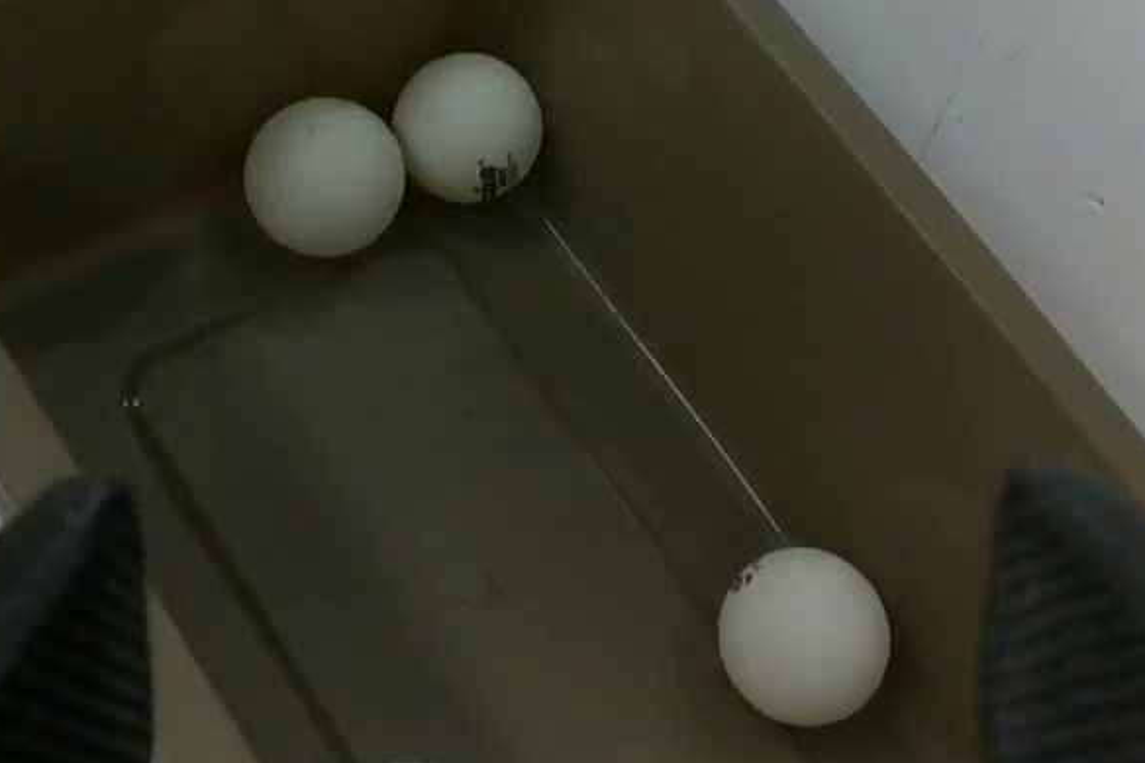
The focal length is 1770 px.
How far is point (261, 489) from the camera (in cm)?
42.0
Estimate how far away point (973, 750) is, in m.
0.438
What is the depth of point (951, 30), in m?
0.431
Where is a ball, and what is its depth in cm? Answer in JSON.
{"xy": [802, 614], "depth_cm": 41.0}
